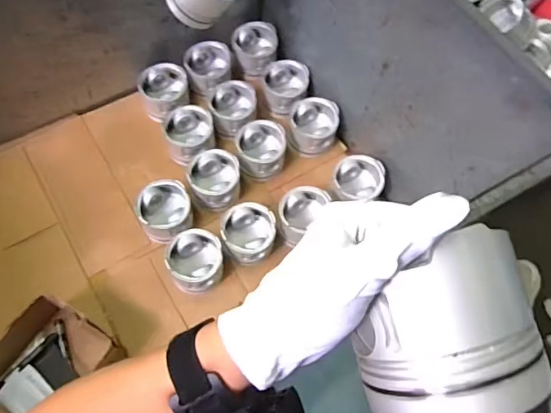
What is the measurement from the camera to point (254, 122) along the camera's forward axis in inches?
38.54

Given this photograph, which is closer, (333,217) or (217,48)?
(333,217)

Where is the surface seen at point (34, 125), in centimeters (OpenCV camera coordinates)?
(-52.8, -17.9, 102.9)

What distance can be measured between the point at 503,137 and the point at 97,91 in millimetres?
826

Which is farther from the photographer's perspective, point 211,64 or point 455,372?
point 211,64

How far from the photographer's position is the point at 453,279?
0.862 ft

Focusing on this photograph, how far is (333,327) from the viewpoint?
248 mm

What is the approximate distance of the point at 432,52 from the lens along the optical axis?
702 millimetres

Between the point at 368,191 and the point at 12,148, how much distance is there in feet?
2.485

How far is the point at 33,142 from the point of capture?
3.352ft

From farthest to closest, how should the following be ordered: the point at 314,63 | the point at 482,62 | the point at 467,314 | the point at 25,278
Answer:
the point at 314,63 → the point at 25,278 → the point at 482,62 → the point at 467,314

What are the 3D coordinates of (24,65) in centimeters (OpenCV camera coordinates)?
(-49.2, -27.7, 92.1)

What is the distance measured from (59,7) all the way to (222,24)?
1.267ft

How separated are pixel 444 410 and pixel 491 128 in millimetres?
504

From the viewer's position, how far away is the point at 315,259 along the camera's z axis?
0.262 m

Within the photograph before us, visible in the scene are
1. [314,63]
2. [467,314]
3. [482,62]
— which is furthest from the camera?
[314,63]

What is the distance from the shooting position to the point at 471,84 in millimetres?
662

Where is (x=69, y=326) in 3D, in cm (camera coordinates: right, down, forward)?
(-36.8, 21.4, 84.0)

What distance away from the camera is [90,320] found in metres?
0.841

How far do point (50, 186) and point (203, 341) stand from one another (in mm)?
841

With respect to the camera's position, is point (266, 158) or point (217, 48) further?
point (217, 48)

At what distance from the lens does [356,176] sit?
983mm

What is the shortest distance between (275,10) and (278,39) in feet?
0.213
